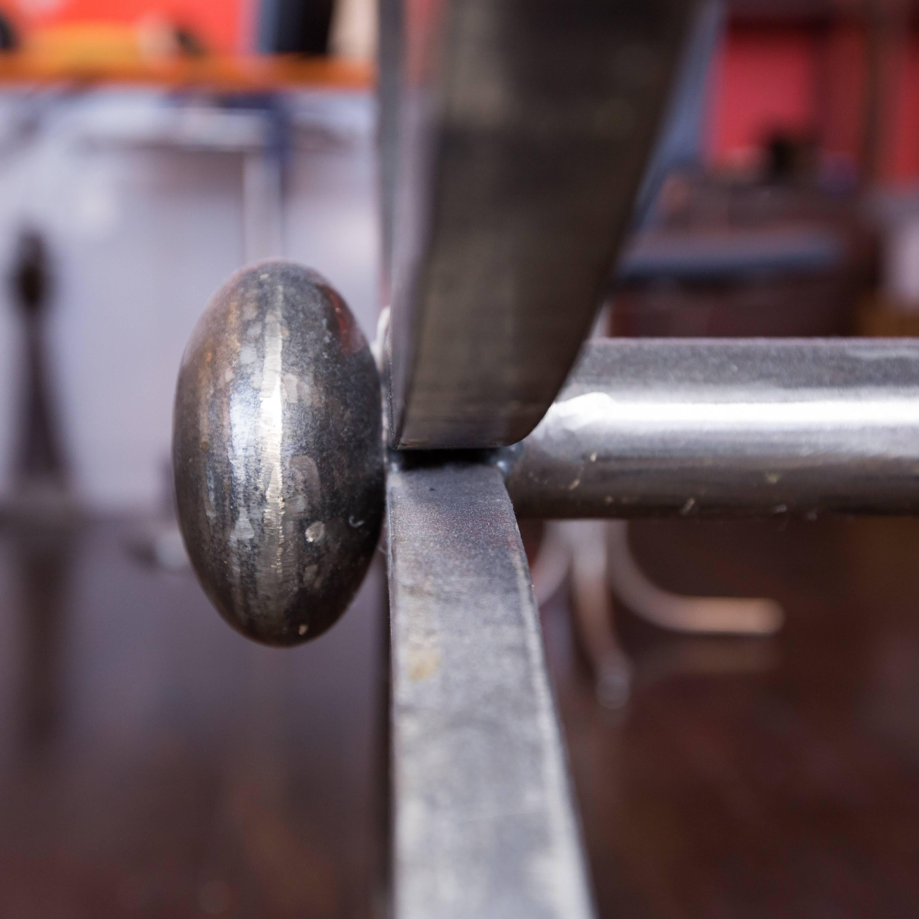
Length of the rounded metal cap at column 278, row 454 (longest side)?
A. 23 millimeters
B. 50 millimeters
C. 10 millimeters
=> B
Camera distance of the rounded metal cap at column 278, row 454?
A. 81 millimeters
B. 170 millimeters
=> B
